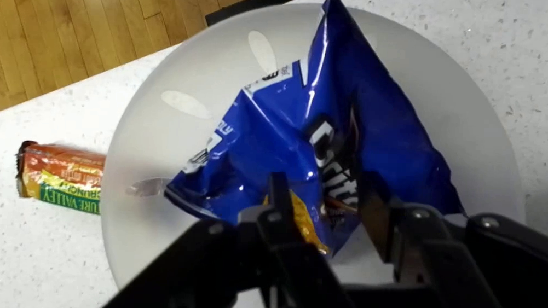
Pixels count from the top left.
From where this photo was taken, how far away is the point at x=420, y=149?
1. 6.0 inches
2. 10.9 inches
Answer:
1
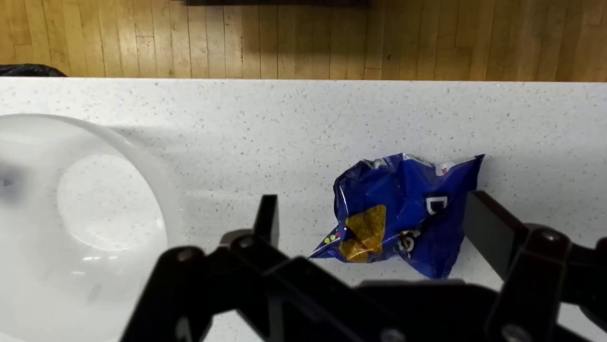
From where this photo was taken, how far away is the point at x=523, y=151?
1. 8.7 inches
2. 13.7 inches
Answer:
2
